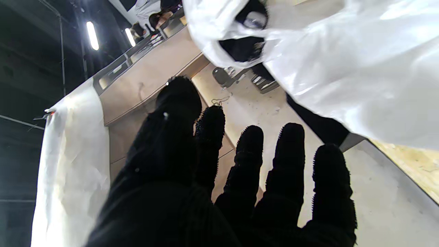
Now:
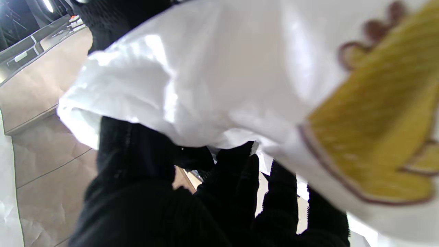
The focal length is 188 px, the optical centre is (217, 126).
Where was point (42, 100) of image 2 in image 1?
[130, 100]
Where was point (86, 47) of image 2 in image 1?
[161, 57]
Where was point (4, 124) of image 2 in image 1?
[104, 118]
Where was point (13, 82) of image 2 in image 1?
[112, 88]
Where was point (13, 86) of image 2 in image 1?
[111, 91]
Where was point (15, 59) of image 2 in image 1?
[114, 71]
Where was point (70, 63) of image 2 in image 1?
[150, 70]
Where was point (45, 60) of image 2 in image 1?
[133, 70]
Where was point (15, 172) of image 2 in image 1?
[109, 152]
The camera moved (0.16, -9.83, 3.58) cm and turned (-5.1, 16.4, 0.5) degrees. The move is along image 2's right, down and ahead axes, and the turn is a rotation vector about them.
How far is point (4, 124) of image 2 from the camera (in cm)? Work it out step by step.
Match in image 1: (104, 118)
Lens distortion: too large to triangulate
Depth by eye ~ 68.6 cm
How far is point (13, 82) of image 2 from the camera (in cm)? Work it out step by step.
Match in image 1: (112, 88)
Lens distortion: too large to triangulate
Depth by eye ~ 72.8 cm
